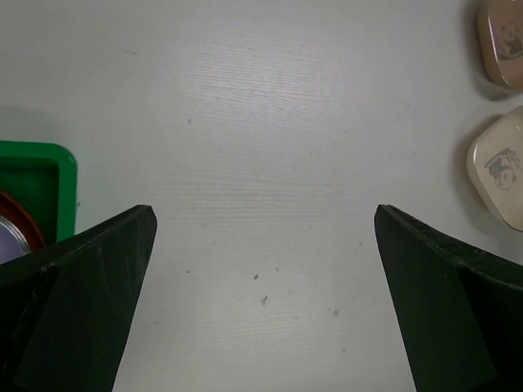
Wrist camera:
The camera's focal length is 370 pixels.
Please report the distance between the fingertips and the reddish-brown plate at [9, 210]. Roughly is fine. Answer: approx 255 mm
